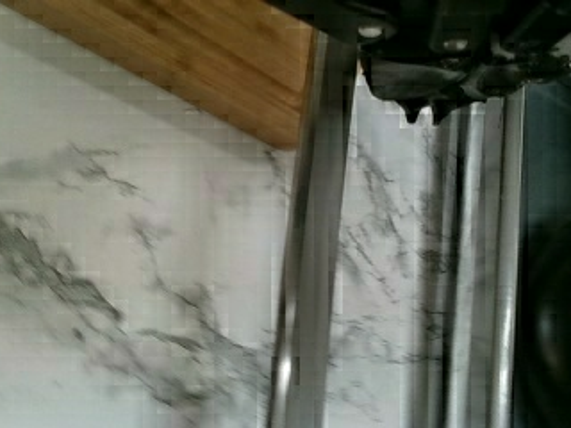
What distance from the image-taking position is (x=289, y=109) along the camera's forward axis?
26.8cm

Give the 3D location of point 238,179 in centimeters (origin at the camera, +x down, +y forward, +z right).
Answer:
(-1.7, 27.3, -2.3)

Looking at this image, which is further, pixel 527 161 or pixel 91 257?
pixel 527 161

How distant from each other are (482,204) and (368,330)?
0.100 meters

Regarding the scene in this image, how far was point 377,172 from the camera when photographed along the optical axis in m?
0.324

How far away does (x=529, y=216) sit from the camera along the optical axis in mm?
337

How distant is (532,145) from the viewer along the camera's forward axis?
34.3 cm

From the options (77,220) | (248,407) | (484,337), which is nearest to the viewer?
(77,220)

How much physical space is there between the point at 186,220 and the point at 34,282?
0.066 m

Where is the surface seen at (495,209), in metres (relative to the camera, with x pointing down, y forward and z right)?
(-0.003, 0.312, 0.122)

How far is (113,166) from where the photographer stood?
0.792 ft

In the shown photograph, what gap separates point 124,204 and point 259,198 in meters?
0.067

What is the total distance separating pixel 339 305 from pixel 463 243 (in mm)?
87

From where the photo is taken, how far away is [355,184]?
0.315 m

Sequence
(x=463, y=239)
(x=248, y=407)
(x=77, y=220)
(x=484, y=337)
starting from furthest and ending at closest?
(x=463, y=239)
(x=484, y=337)
(x=248, y=407)
(x=77, y=220)

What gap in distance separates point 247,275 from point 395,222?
4.12 inches

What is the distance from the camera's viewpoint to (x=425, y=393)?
0.328 meters

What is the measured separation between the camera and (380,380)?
12.24 inches

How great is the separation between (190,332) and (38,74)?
125 mm

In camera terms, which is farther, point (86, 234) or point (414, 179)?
point (414, 179)

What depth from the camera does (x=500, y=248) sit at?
307 millimetres

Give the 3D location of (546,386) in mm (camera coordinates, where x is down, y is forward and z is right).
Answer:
(92, 286, 139)

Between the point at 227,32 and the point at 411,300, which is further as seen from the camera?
the point at 411,300
